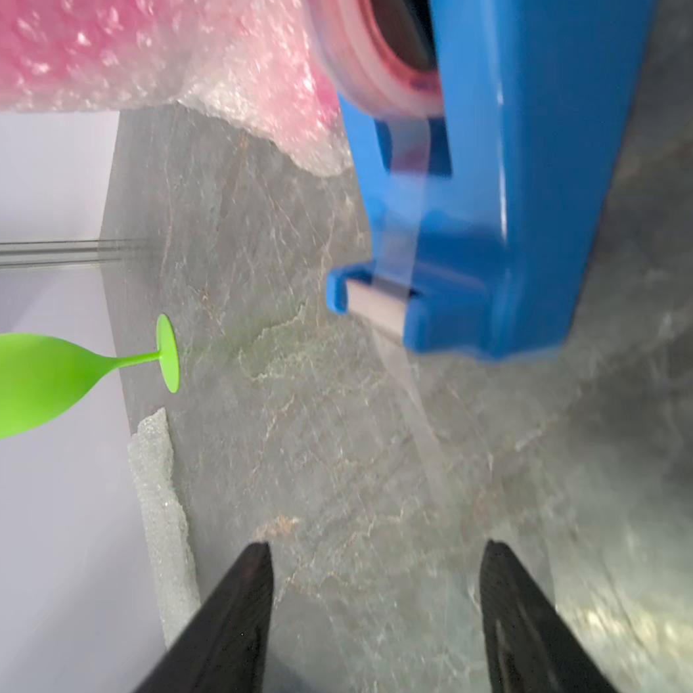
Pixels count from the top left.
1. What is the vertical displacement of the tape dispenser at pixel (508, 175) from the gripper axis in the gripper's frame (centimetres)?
7.4 cm up.
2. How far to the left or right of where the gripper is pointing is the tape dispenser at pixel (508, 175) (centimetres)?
Roughly 2.5 cm right for the tape dispenser at pixel (508, 175).
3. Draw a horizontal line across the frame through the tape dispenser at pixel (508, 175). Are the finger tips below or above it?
The finger tips appear below the tape dispenser at pixel (508, 175) in the frame.
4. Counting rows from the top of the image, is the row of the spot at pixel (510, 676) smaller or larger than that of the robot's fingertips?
The row number is larger for the spot at pixel (510, 676).
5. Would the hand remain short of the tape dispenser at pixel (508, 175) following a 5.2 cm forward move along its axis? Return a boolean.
false
